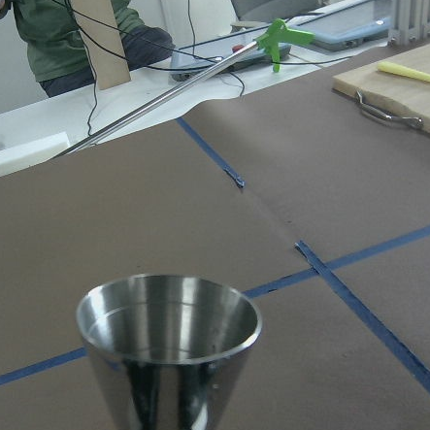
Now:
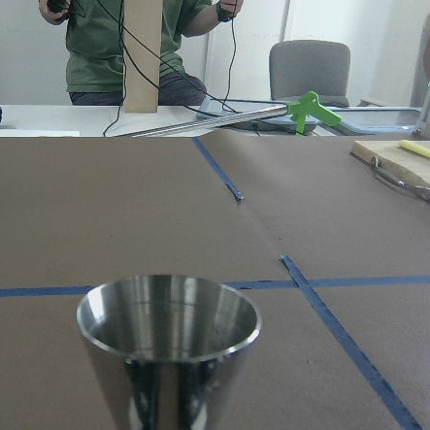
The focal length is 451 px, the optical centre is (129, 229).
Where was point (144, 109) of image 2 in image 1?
[117, 80]
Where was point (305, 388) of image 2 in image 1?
[347, 384]
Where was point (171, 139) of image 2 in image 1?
[158, 127]
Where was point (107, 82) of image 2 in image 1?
[72, 62]
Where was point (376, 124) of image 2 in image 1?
[350, 27]
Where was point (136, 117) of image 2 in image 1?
[113, 93]
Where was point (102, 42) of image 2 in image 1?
[53, 22]
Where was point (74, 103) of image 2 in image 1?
[48, 93]
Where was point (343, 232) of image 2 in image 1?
[345, 195]
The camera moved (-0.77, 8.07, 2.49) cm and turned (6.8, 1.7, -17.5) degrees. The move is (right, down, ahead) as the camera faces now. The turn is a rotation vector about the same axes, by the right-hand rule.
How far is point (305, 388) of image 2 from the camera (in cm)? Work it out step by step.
Same point in image 1: (347, 384)
Lens distortion: small
With the camera's turn undone = (347, 384) rotated by (-6.8, -1.7, 17.5) degrees = (276, 504)
Shift in y = 504 - 388 = 116 px
Pixels from centre = 504 - 229 = 275 px
Depth = (focal length * move down - pixels from centre * move ahead) / shift = (451 * 8.07 - 275 * 2.49) / 116 = (3639.57 - 684.75) / 116 = 2954.82 / 116 = 25.5 cm
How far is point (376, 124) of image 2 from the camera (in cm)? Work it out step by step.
Same point in image 1: (350, 27)
Lens distortion: small
With the camera's turn undone = (350, 27) rotated by (-6.8, -1.7, 17.5) degrees = (366, 159)
Shift in y = 159 - 124 = 35 px
Pixels from centre = 159 - 229 = -70 px
Depth = (focal length * move down - pixels from centre * move ahead) / shift = (451 * 8.07 - (-70) * 2.49) / 35 = (3639.57 - (-174.3)) / 35 = 3813.87 / 35 = 109.0 cm
